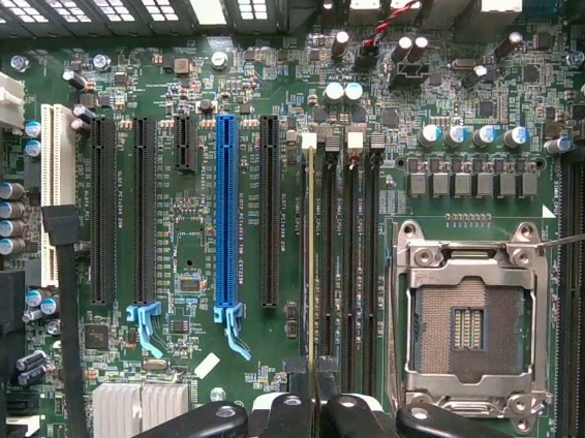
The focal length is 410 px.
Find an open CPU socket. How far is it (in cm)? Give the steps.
Location: (469, 323)
Edges: (406, 329), (546, 326)
Size in the image = √((546 - 406)² + (329 - 326)²) = 140 px
True size ≈ 6.8 cm
Depth = focal length · true size / size in the image = 410 · 6.8 / 140 = 19.9 cm
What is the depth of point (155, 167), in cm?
20.1
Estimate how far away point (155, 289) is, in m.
0.20
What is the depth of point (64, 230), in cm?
18.3
